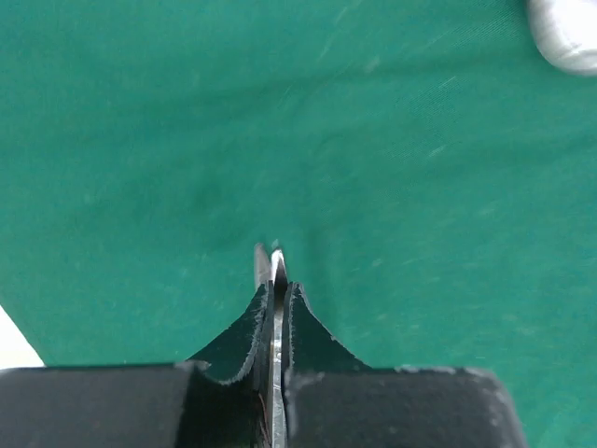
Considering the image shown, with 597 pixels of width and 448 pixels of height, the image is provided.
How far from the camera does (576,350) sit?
23.3 centimetres

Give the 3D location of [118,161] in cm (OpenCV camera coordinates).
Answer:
(-8.6, -3.1, 16.8)

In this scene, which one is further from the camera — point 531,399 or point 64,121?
point 531,399

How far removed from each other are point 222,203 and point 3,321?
6.13 inches

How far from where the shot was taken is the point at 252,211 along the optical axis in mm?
182

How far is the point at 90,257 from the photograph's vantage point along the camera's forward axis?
0.631ft

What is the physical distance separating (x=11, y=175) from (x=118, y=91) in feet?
0.230

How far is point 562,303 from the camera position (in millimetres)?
215

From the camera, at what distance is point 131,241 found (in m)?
0.188

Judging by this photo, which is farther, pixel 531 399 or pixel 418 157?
pixel 531 399

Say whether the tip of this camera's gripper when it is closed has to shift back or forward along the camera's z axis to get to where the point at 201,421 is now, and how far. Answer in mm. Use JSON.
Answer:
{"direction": "back", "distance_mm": 112}

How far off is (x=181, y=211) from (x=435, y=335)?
0.167 m

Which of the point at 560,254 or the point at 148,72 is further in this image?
the point at 560,254

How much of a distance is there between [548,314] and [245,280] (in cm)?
18.3

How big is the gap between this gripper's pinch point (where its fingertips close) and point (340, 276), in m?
0.060

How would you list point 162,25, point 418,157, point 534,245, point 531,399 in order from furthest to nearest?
1. point 531,399
2. point 534,245
3. point 418,157
4. point 162,25

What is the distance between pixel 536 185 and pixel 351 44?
0.379 feet

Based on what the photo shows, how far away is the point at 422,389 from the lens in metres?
0.032

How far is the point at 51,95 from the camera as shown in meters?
0.154

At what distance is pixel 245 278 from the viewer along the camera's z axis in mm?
201

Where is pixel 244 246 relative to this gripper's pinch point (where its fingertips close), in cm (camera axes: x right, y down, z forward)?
(-2.3, -1.4, 4.3)

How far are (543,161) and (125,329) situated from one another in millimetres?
246

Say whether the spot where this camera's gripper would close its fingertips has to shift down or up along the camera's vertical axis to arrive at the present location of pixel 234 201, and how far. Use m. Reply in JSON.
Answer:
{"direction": "up", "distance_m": 0.037}

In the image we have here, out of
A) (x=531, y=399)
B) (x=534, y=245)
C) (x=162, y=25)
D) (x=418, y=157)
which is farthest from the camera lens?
(x=531, y=399)

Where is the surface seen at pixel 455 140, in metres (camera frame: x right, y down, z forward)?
(0.070, -0.040, 0.168)

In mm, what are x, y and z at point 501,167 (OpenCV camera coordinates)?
(95, -29, 175)

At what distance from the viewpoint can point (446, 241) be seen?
19.3 cm
